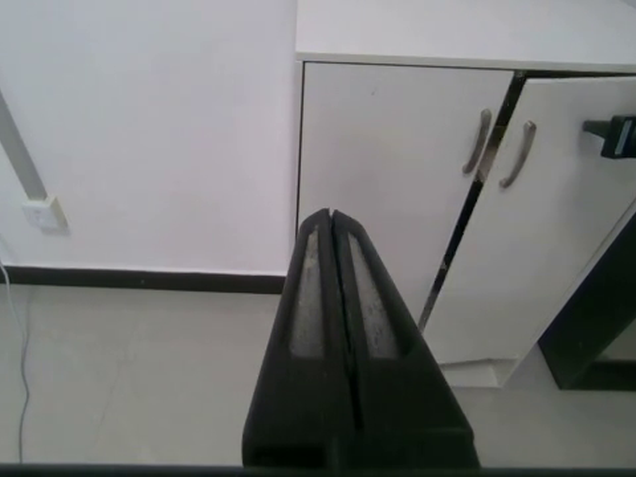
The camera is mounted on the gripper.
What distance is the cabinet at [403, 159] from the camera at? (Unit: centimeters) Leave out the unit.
55.6
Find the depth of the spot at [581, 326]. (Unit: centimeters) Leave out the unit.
91.9
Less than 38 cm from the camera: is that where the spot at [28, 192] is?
No.
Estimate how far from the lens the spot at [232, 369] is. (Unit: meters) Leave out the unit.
0.994
